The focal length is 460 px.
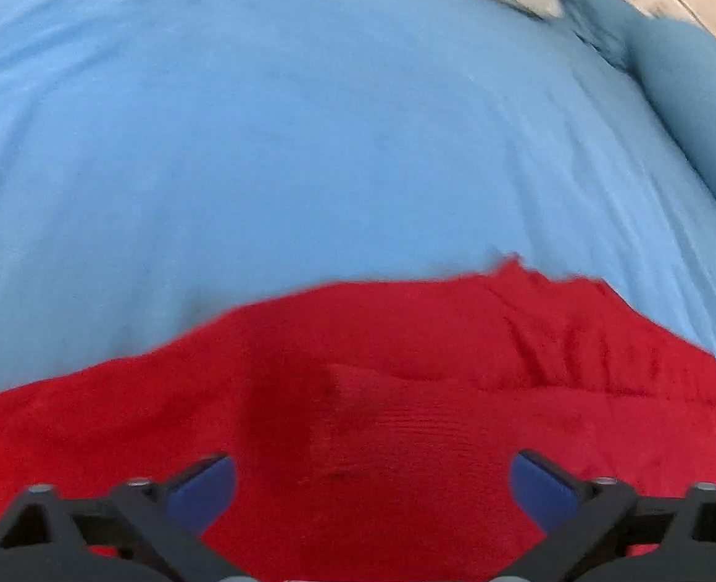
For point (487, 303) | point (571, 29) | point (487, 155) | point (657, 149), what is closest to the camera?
point (487, 303)

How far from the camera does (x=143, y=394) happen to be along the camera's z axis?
161 mm

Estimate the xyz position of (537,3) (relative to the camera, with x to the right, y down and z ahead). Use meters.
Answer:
(0.371, -0.642, 0.813)

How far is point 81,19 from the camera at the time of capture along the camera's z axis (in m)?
0.30

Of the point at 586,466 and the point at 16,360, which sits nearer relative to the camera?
the point at 16,360

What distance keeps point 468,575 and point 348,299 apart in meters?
0.14

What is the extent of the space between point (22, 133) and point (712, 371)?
20.79 inches

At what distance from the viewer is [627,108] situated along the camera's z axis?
67.4 cm

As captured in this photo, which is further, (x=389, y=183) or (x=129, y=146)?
(x=389, y=183)

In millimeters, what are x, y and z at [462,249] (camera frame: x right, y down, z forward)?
(66, -27, 290)

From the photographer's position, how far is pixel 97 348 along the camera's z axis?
17.0cm

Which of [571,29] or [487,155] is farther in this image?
[571,29]

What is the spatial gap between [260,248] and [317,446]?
0.10 metres

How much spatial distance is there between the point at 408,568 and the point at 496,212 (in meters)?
0.26

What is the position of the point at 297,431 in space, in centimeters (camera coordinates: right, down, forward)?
(-2.4, 5.5, 17.6)

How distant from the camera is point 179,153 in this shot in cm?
25.0

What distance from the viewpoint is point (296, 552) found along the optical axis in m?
0.15

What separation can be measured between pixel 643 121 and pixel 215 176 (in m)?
0.74

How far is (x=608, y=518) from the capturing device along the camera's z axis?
0.239ft

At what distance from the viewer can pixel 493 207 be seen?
0.34m

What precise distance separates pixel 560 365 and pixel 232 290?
18.5 centimetres

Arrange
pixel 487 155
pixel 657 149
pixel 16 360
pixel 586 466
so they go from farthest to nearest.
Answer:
pixel 657 149 → pixel 487 155 → pixel 586 466 → pixel 16 360

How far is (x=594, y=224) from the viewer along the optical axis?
0.39 meters
